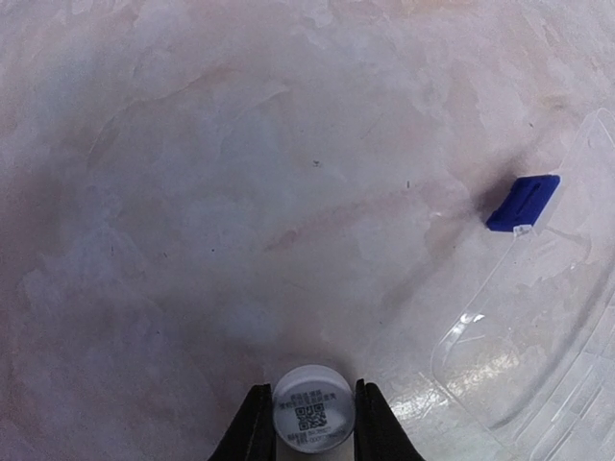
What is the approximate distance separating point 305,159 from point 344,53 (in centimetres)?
4.4

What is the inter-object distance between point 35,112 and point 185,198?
0.279 feet

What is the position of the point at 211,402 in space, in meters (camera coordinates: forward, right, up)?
(0.097, -0.031, -0.055)

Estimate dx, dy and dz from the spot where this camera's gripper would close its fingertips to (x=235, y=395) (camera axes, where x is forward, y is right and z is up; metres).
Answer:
(0.003, -0.024, -0.001)

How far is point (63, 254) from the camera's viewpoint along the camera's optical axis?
0.10m

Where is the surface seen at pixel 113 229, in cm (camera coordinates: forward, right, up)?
(10.1, -6.5, 0.1)

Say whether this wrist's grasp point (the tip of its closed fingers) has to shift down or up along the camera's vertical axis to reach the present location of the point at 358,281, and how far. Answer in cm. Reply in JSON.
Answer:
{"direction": "up", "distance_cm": 3.5}

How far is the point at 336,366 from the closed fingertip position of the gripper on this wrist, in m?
0.01

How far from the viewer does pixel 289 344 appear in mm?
100

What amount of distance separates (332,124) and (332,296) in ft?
0.18

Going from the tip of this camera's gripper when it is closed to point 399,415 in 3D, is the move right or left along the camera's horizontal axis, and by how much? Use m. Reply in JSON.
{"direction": "right", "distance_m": 0.029}

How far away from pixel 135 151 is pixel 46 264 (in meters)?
0.05

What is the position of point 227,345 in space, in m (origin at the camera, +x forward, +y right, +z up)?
(0.099, -0.025, -0.035)

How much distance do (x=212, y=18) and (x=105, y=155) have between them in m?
0.07

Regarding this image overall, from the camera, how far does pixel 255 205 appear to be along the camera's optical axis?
0.342 feet

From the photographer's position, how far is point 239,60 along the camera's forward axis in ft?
0.36

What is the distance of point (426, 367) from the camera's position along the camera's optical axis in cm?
10.1

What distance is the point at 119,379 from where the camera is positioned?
9.6cm

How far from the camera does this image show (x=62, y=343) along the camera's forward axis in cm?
9.6

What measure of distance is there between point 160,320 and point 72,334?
3.8cm

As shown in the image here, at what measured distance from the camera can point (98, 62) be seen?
4.22 inches

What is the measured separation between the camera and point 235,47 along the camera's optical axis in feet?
0.36
